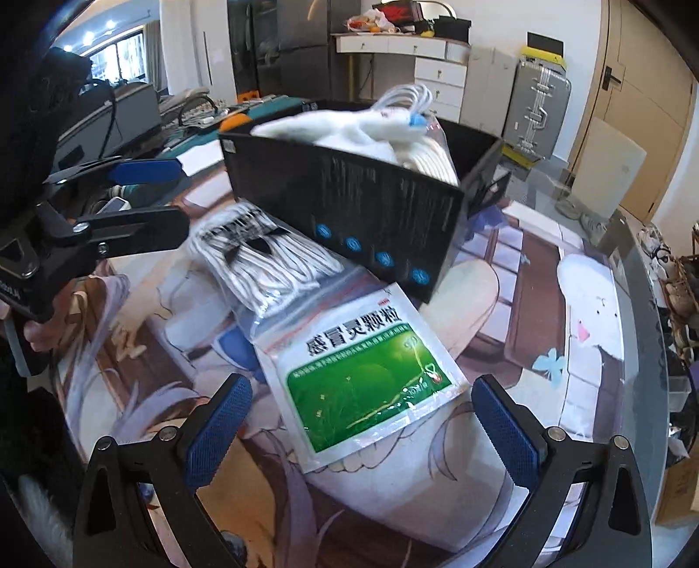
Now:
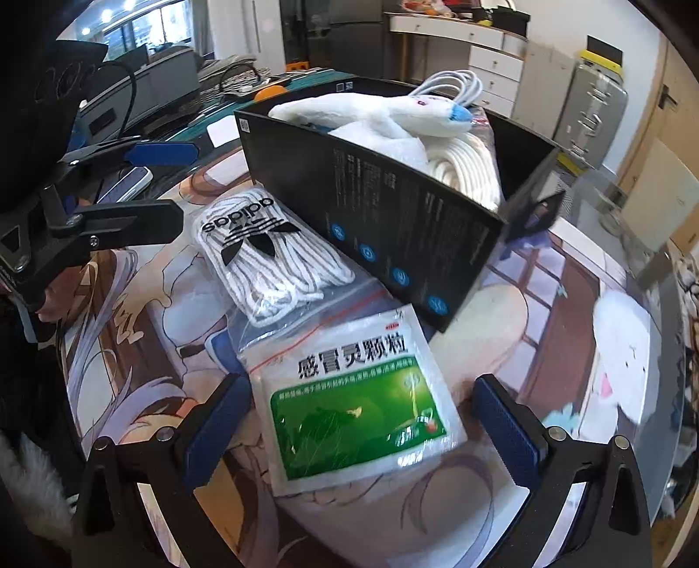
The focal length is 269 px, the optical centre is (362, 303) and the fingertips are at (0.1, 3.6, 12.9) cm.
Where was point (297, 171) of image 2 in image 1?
[282, 182]
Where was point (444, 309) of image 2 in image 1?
[426, 278]
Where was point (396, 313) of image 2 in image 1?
[384, 291]
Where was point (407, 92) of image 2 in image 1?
[368, 106]
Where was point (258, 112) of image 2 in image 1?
[242, 132]
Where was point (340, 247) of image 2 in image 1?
[326, 244]
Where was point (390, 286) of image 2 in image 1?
[376, 269]
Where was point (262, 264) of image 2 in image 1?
[263, 261]
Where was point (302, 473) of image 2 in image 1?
[328, 444]
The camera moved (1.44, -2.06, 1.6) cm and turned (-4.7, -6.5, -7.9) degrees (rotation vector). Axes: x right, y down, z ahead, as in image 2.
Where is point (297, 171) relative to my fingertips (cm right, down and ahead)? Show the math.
In image 1: (282, 182)
Lens distortion: noticeable, but triangulation still works here
Corrected for the turn = (282, 182) rotated by (4.7, 6.5, 7.9) degrees = (331, 150)
Disparity in x = 331 - 297 = 34 px
Pixels from centre = 331 - 362 = -31 px
Depth = (focal length * move right - pixels from centre * move ahead) / disparity = (269 * 1.44 - (-31) * 1.6) / 34 = (387.36 - (-49.6)) / 34 = 436.96 / 34 = 12.9 cm
Right of the camera: about -3.5 cm
Down from the camera: about -7.0 cm
Offset = (right, down, depth) - fingertips = (-3.5, -7.0, 12.9) - (0.1, 3.6, 12.9) = (-3.6, -10.6, 0.0) cm
Between the fingers? no
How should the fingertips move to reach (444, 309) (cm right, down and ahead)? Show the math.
In image 1: (426, 278)
Lens distortion: small
Corrected for the turn = (426, 278) rotated by (4.7, 6.5, 7.9) degrees = (465, 266)
Disparity in y = 266 - 309 = -43 px
Pixels from centre = 266 - 303 = -37 px
Depth = (focal length * move down - pixels from centre * move ahead) / disparity = (269 * (-2.06) - (-37) * 1.6) / (-43) = (-554.14 - (-59.2)) / (-43) = -494.94 / (-43) = 11.5 cm
Right of the camera = (x - centre x) * depth / focal length = (444 - 362) * 11.5 / 269 = 3.5 cm
Down from the camera = (y - centre y) * depth / focal length = (309 - 303) * 11.5 / 269 = 0.3 cm
Offset = (right, down, depth) - fingertips = (3.5, 0.3, 11.5) - (0.1, 3.6, 12.9) = (3.4, -3.3, -1.4) cm
Between the fingers? no
